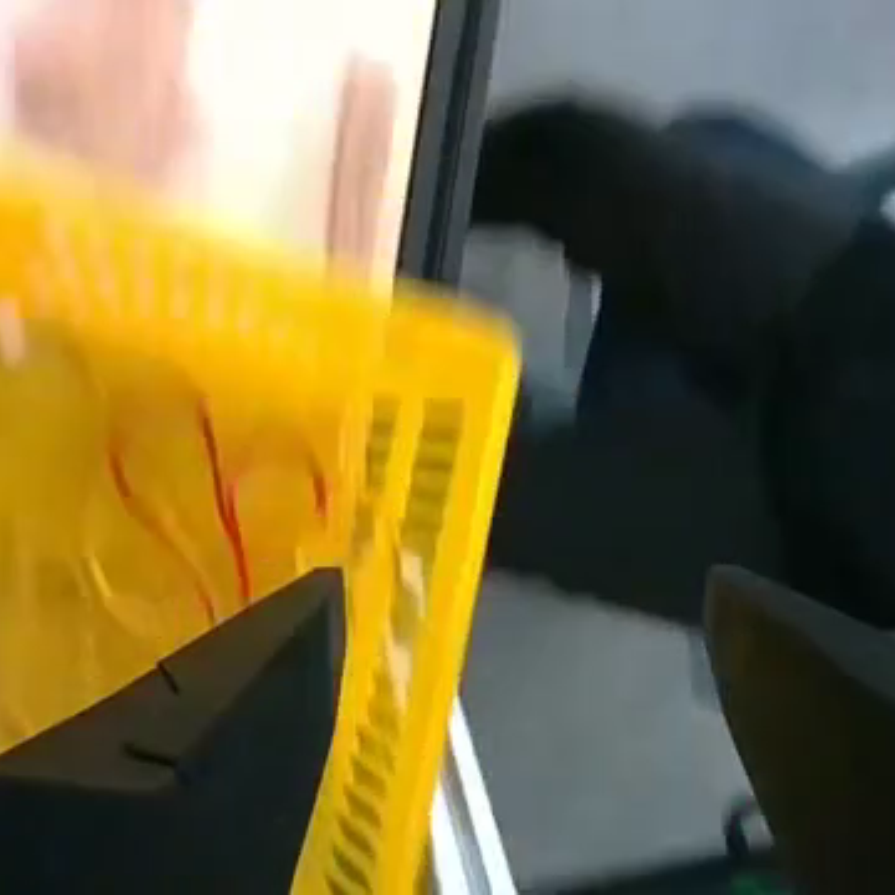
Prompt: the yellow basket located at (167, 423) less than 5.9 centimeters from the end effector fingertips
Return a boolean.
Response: false

